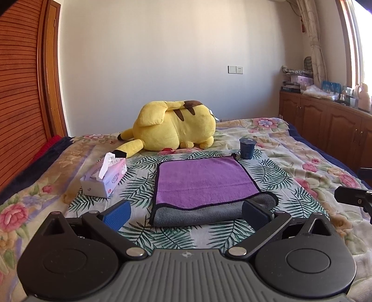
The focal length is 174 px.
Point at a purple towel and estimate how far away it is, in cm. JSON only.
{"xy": [202, 181], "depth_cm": 49.0}
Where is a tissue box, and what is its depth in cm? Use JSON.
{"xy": [105, 178], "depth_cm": 41.8}
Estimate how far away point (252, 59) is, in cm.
152.4
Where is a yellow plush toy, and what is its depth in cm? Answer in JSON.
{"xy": [174, 131], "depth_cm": 74.2}
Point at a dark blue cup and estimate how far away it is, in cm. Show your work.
Pixel: (247, 148)
Edges: (243, 159), (248, 138)
Apparent size = sqrt((248 - 243)**2 + (159 - 138)**2) = 22 px
True size ~ 8.0 cm
Depth = focal length * true size / apparent size = 174 * 8.0 / 22 = 63.3 cm
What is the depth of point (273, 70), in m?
1.581
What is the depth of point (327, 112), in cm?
105.0
